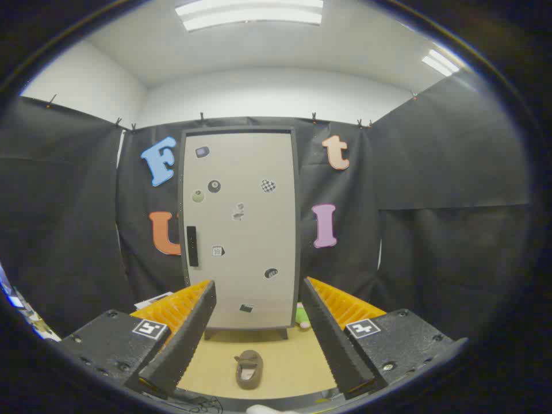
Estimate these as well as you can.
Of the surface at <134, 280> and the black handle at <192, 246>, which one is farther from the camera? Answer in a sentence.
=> Out of the black handle at <192, 246> and the surface at <134, 280>, the one further from the camera is the surface at <134, 280>.
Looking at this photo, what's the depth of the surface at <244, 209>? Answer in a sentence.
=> The range from the camera to the surface at <244, 209> is 55.5 centimeters.
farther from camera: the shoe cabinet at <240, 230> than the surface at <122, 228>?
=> no
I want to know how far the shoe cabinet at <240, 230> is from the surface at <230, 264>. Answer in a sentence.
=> The distance of the shoe cabinet at <240, 230> from the surface at <230, 264> is about 12.6 centimeters.
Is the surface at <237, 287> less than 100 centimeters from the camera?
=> yes
